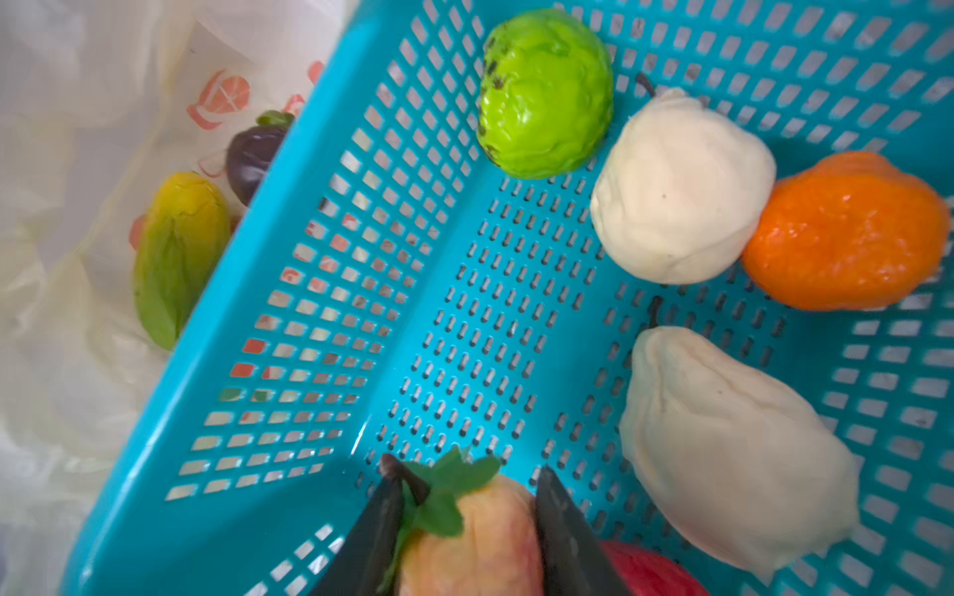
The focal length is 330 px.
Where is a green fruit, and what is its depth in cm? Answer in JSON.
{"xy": [547, 98], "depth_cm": 15.3}
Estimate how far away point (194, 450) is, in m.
0.138
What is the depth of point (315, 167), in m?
0.133
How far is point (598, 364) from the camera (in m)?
0.183
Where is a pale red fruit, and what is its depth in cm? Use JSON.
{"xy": [480, 542], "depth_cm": 6.5}
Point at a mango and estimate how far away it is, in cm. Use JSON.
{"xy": [178, 259], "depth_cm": 23.2}
